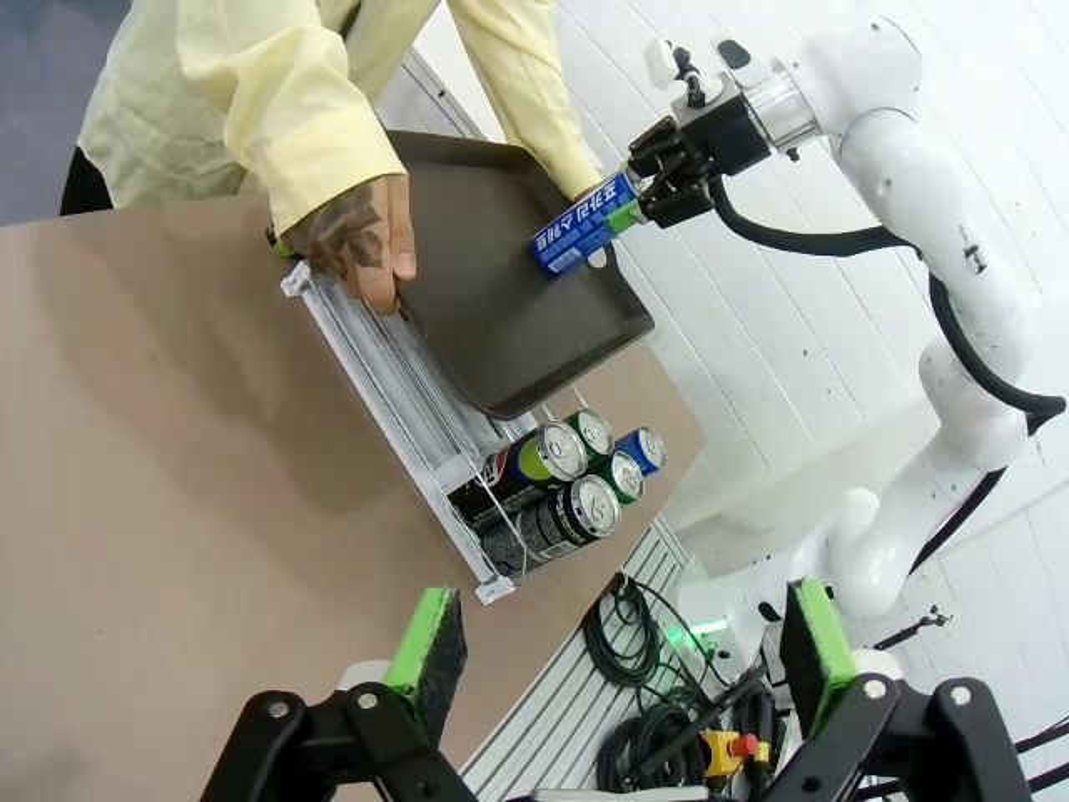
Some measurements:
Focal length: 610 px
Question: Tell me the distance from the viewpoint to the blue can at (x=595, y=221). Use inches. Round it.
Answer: I'd say 23 inches.

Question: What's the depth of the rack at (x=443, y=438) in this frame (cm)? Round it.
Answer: Maybe 62 centimeters.

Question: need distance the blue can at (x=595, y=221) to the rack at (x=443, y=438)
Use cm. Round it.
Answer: Around 27 centimeters, point to point.

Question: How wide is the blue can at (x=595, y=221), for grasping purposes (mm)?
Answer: Probably around 50 millimeters.

